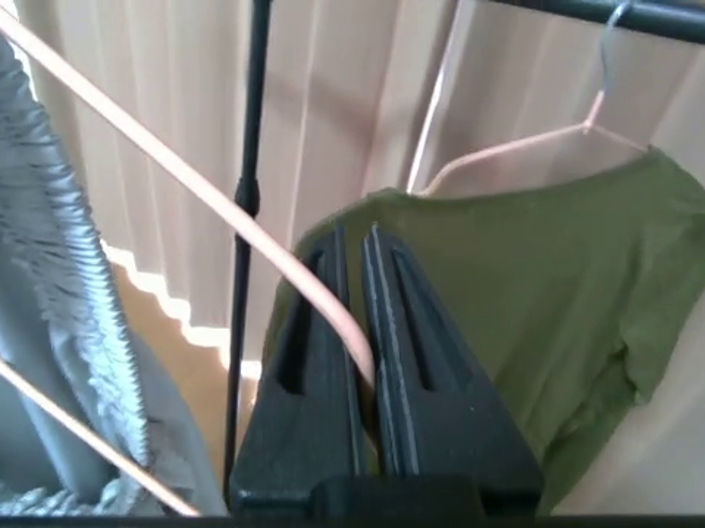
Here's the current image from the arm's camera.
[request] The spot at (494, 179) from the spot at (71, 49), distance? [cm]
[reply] approx. 91.5 cm
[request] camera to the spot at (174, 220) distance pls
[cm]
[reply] approx. 106.6 cm
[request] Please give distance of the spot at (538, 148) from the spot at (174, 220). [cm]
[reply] approx. 79.6 cm
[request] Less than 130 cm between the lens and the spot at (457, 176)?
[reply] yes
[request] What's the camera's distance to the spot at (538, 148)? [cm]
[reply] approx. 59.9 cm
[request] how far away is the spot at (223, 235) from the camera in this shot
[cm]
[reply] approx. 101.9 cm
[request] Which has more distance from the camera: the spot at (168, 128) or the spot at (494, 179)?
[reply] the spot at (168, 128)
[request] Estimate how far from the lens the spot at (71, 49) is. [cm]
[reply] approx. 95.6 cm
